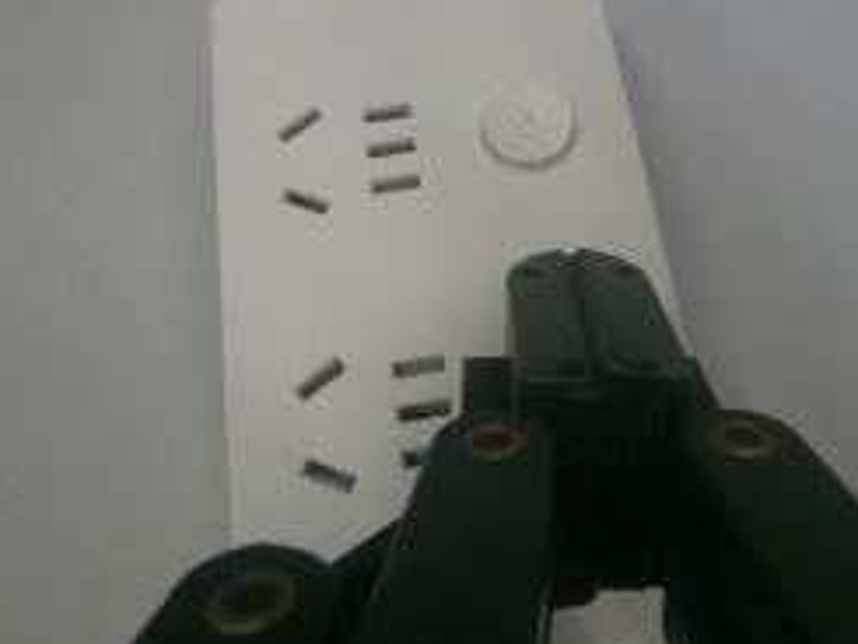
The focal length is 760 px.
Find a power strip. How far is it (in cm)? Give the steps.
Pixel: (429, 155)
Edge pixels: (221, 243), (651, 221)
Size in pixels = sqrt((651 - 221)^2 + (243 - 221)^2) = 431 px
Real size: about 6.6 cm
Distance = focal length * real size / size in pixels = 760 * 6.6 / 431 = 11.6 cm
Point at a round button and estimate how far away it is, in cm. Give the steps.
Pixel: (530, 117)
Edge pixels: (485, 127), (572, 127)
Size in pixels = 572 - 485 = 87 px
Real size: about 1.4 cm
Distance = focal length * real size / size in pixels = 760 * 1.4 / 87 = 12.2 cm
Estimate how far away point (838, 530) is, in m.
0.058
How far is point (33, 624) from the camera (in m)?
0.129
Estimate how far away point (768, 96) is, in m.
0.158
